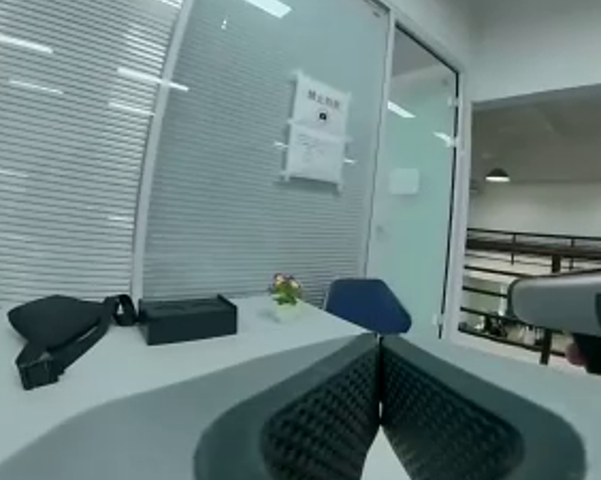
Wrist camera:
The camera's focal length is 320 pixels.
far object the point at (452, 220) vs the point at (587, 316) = the point at (452, 220)
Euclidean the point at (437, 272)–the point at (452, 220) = 0.40 m
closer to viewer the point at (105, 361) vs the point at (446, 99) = the point at (105, 361)
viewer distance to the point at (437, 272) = 2.18 m
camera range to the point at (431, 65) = 1.87 m
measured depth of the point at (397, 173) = 1.77 m
